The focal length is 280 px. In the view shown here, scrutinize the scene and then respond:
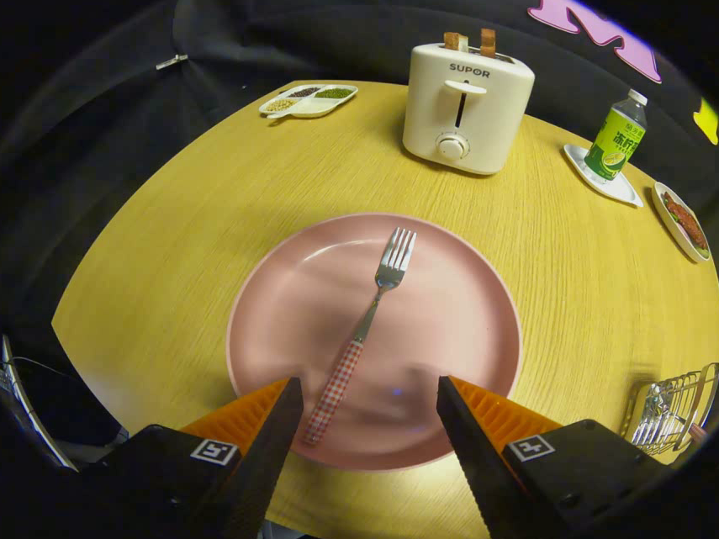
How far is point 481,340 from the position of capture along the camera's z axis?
0.592 ft

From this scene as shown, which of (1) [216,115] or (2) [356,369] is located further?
(1) [216,115]

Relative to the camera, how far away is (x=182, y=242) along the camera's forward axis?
0.842ft

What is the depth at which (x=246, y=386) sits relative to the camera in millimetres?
155

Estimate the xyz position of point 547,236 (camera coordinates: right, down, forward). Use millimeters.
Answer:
(198, -42, 242)

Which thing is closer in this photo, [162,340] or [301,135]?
[162,340]

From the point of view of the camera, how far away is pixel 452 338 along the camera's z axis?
0.603 feet

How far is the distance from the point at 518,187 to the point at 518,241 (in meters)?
0.10

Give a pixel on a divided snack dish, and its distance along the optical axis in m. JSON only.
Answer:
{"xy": [307, 100], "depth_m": 0.423}

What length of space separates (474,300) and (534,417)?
4.92 inches

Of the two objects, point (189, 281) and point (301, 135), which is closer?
point (189, 281)

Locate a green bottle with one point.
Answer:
(616, 141)

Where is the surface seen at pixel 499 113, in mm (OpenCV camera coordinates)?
(134, -179, 204)

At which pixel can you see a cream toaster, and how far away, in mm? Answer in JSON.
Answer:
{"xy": [467, 112], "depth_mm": 219}

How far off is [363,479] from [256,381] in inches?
4.27

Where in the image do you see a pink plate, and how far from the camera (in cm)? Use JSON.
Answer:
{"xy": [450, 260], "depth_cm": 21.7}

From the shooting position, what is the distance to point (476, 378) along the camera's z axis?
0.16 metres

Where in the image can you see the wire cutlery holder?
(670, 409)

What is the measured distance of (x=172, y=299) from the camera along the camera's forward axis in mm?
216

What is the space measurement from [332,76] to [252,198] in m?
0.57

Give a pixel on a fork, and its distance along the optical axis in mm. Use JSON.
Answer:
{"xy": [365, 326], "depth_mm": 190}

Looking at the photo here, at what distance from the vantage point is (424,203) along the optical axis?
0.887 ft

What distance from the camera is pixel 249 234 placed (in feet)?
0.84
